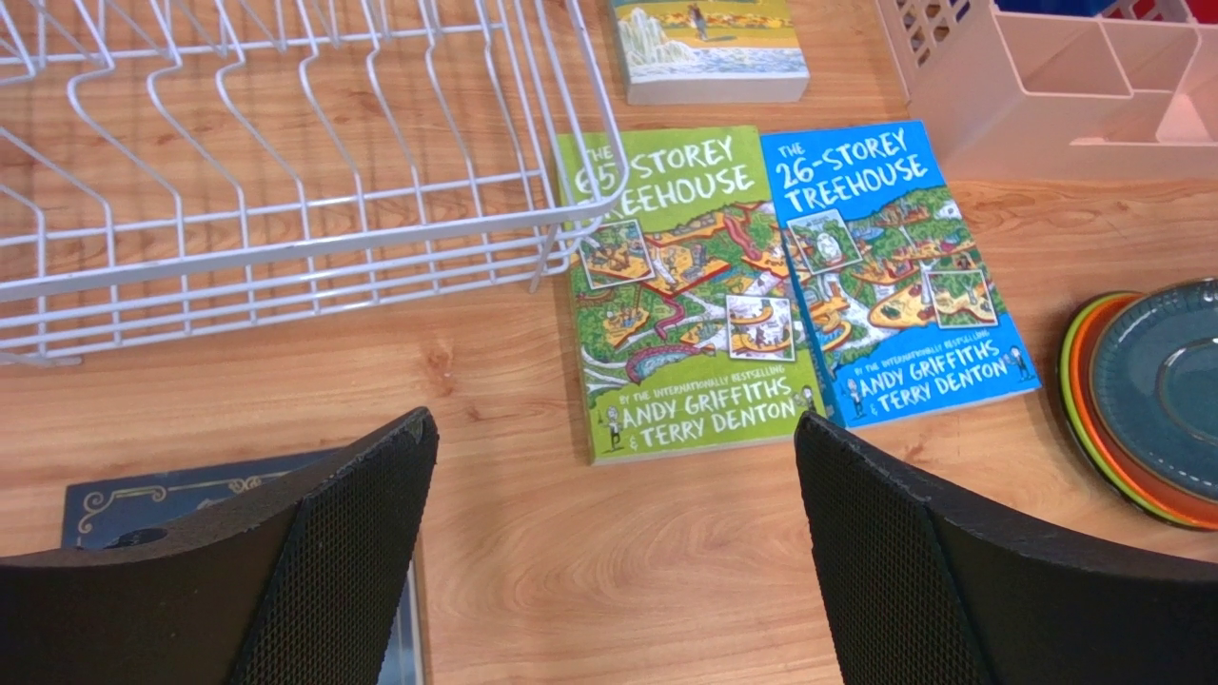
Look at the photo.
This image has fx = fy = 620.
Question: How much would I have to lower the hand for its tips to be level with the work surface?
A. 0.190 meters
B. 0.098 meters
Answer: A. 0.190 meters

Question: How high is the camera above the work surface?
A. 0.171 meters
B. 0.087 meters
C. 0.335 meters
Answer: C. 0.335 meters

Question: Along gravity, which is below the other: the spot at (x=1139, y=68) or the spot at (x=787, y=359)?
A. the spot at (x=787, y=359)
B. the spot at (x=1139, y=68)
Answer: A. the spot at (x=787, y=359)

